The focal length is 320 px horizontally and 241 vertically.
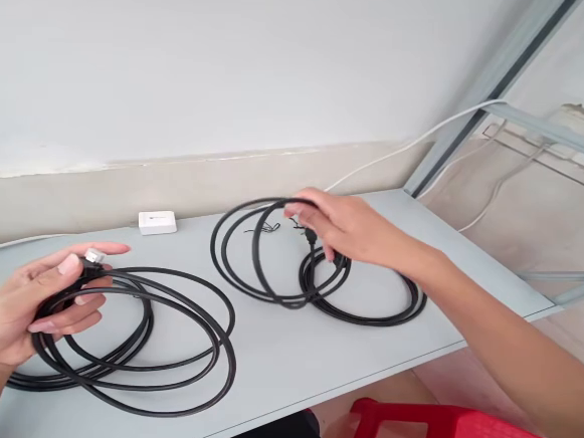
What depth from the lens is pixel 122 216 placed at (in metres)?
0.479

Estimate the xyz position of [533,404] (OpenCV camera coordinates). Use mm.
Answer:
(216, 221, 275)

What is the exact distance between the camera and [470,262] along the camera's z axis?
0.581m

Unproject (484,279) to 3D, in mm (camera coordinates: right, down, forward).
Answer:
(325, 138, 553)

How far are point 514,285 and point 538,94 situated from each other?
45.1 cm

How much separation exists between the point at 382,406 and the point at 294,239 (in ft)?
2.197

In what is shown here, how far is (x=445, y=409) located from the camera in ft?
1.999

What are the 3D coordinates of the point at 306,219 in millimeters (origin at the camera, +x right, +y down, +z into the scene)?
(14, 2, 342)

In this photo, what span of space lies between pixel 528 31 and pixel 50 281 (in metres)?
0.669

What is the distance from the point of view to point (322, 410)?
0.891 meters

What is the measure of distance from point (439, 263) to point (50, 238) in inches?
20.28

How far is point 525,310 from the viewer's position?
499mm

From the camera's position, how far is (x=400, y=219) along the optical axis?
681 mm

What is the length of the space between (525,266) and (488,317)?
53.5cm

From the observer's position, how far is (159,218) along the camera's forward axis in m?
0.479

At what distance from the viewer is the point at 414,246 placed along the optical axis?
1.027 feet

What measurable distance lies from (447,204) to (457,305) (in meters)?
0.583

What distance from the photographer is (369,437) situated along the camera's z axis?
2.371 feet
